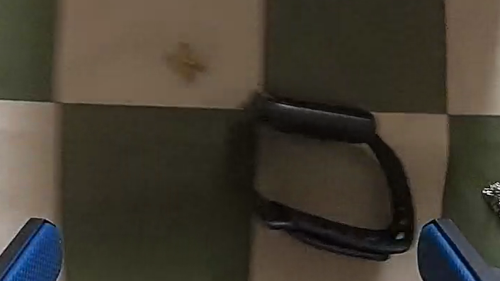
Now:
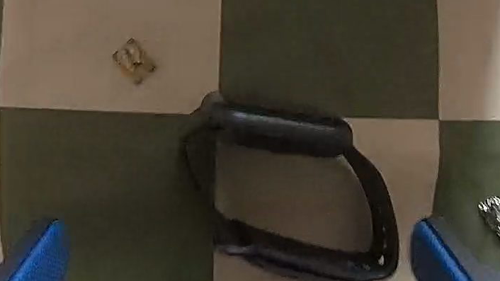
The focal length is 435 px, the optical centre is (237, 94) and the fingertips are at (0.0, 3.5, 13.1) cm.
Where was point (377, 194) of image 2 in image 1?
[397, 177]
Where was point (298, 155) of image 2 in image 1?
[330, 141]
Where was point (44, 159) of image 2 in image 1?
[102, 150]
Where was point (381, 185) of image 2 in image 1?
[400, 170]
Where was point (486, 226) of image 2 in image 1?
[490, 210]
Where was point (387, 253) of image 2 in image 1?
[405, 229]
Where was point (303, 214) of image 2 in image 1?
[333, 194]
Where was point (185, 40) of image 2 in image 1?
[230, 44]
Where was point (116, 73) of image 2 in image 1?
[169, 73]
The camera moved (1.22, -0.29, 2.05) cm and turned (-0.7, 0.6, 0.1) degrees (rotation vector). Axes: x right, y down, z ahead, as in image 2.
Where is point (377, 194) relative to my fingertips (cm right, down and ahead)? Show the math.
In image 1: (397, 177)
Lens distortion: significant, but it mostly cancels in the depth
Corrected for the turn = (397, 177) rotated by (0.7, -0.6, -0.1) degrees = (392, 171)
Parallax in y = 171 - 194 = -23 px
Pixels from centre = 171 - 94 = 77 px
Depth = (focal length * move down - pixels from centre * move ahead) / parallax = (435 * (-0.29) - 77 * 2.05) / (-23) = (-126.15 - 157.85) / (-23) = -284 / (-23) = 12.3 cm
Right of the camera: about 4.2 cm
Down from the camera: about 3.0 cm
From the fingertips = (right, down, depth) - fingertips = (4.2, 3.0, 12.3) - (0.0, 3.5, 13.1) = (4.2, -0.5, -0.8) cm
Between the fingers? maybe
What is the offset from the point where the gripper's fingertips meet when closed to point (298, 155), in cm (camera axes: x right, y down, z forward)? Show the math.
In image 1: (330, 141)
Lens distortion: small
Corrected for the turn = (330, 141) rotated by (0.7, -0.6, -0.1) degrees = (325, 135)
Parallax in x = 325 - 298 = 27 px
Pixels from centre = 325 - 237 = 88 px
Depth = (focal length * move right - pixels from centre * move ahead) / parallax = (435 * 1.22 - 88 * 2.05) / 27 = (530.7 - 180.4) / 27 = 350.3 / 27 = 13.0 cm
Right of the camera = (x - centre x) * depth / focal length = (298 - 237) * 13.0 / 435 = 1.8 cm
Down from the camera = (y - centre y) * depth / focal length = (155 - 94) * 13.0 / 435 = 1.8 cm
From the fingertips = (right, down, depth) - fingertips = (1.8, 1.8, 13.0) - (0.0, 3.5, 13.1) = (1.8, -1.7, -0.1) cm
Between the fingers? maybe
